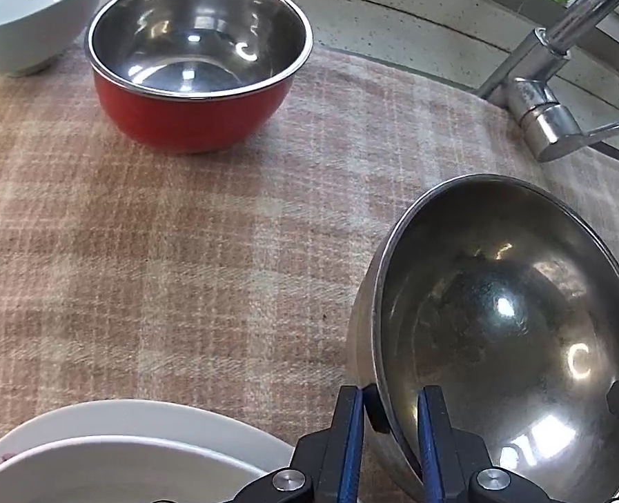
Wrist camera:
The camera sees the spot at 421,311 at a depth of 16.4 centimeters.
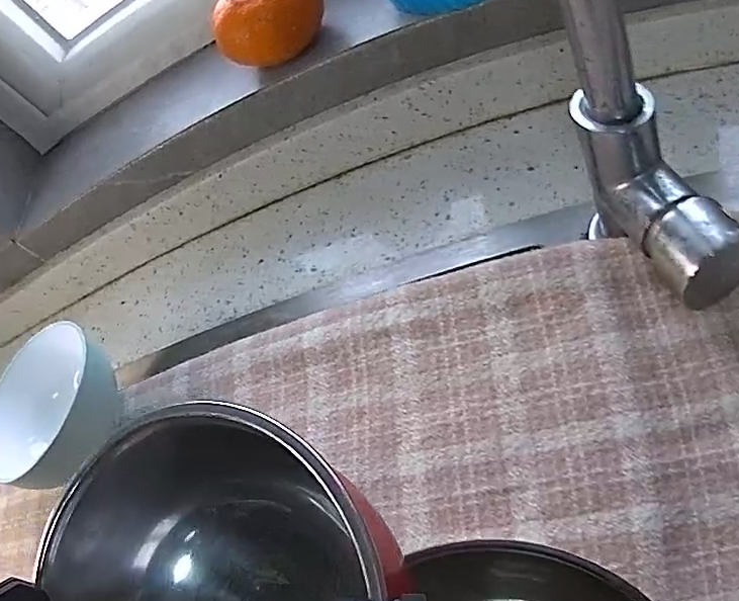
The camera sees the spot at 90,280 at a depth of 50.8 centimeters.
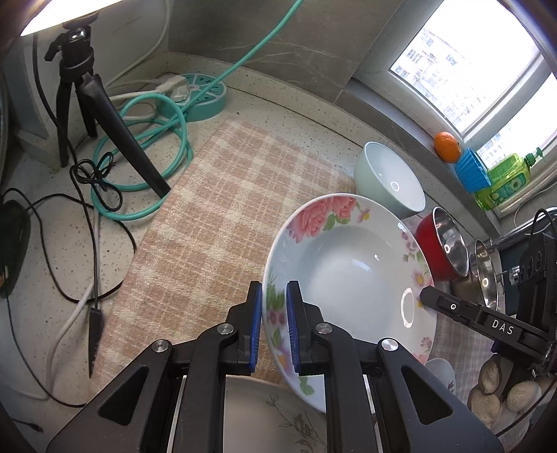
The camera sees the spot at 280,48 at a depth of 26.2 centimeters.
